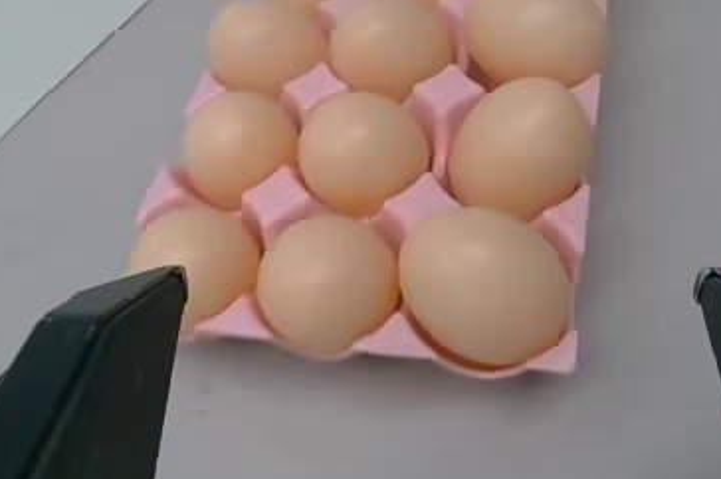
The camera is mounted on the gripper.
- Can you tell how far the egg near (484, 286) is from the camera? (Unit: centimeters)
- Around 19.0 cm
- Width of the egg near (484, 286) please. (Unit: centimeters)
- Around 4.6 cm
